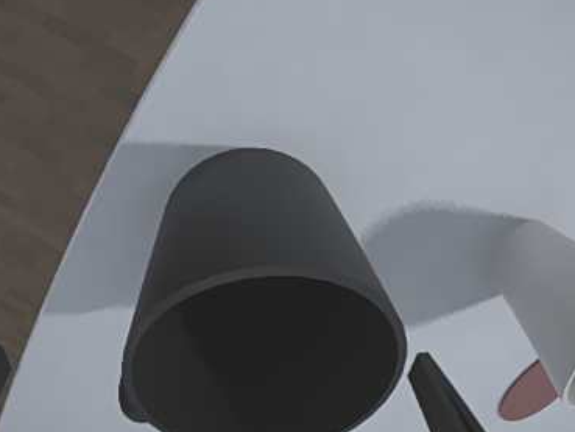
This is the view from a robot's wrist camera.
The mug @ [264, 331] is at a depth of 20.4 cm.
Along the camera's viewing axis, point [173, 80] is 17.2 cm out.
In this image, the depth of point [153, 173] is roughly 19.0 cm.
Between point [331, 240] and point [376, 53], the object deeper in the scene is point [376, 53].
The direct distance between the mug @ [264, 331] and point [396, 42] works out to 15.5 cm.
